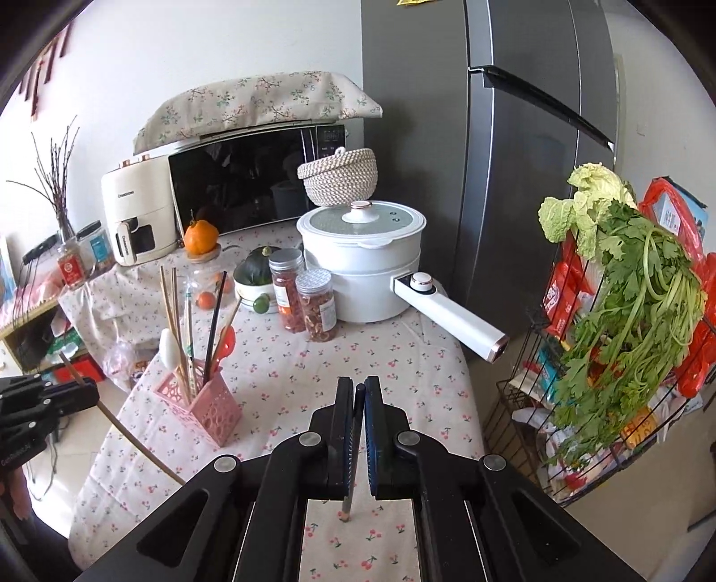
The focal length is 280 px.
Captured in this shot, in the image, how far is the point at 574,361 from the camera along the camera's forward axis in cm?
18.4

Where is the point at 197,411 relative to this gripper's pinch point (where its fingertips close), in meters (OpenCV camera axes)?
(-0.194, 0.077, 0.142)

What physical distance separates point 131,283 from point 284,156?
21.81 inches

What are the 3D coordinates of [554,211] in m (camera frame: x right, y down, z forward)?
(0.223, -0.120, 0.242)

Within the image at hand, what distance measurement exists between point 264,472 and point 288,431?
309mm

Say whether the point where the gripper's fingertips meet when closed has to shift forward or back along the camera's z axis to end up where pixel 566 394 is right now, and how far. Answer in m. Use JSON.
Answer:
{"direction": "forward", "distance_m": 0.066}

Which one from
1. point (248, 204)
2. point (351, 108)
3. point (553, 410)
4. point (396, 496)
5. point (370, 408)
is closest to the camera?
point (396, 496)

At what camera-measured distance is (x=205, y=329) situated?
513mm

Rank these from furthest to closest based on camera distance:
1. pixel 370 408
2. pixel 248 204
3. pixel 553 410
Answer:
pixel 248 204, pixel 553 410, pixel 370 408

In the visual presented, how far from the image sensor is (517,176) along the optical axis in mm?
484

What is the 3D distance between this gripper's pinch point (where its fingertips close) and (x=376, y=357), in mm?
332

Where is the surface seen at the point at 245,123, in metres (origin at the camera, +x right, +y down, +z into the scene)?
(-0.261, -0.436, 0.477)

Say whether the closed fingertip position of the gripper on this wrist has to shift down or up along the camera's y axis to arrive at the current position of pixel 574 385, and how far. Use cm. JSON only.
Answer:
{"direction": "down", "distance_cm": 2.5}

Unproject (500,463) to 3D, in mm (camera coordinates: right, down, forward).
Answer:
(41, 43, 64)

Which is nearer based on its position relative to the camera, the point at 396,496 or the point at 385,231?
the point at 396,496

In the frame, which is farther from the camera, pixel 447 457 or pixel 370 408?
pixel 370 408

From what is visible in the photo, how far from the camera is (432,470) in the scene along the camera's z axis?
62mm

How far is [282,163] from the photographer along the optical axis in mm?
583

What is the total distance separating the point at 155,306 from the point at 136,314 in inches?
2.93

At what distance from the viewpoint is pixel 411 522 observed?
24.2 cm

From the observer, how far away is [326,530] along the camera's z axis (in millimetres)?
237

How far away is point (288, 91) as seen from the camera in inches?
18.16

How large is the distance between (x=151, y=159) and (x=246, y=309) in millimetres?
510

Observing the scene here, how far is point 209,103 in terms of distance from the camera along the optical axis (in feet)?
1.327

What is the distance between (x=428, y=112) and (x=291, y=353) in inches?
25.16

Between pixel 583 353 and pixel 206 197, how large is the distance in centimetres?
74.9
